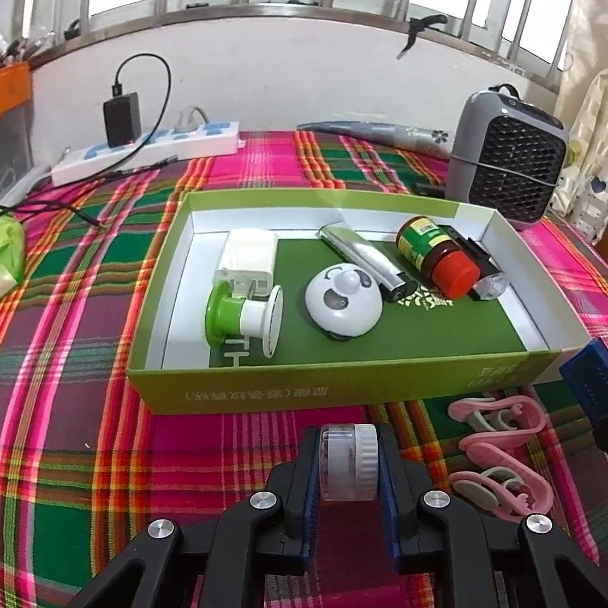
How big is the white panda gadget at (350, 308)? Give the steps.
Physical size ≈ 4.0 cm
Opposite edges: (319, 272), (369, 330)
Size in the image = √((369 − 319)² + (330 − 272)²) = 77 px
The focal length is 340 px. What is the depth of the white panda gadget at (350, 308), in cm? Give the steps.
Depth = focal length × physical size ÷ size in the image = 340 × 4.0 ÷ 77 = 17.7 cm
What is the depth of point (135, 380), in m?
0.111
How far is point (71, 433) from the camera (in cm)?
11.9
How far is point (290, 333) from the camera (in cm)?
17.4
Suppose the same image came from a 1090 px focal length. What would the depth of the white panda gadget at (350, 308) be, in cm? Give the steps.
Depth = focal length × physical size ÷ size in the image = 1090 × 4.0 ÷ 77 = 56.6 cm
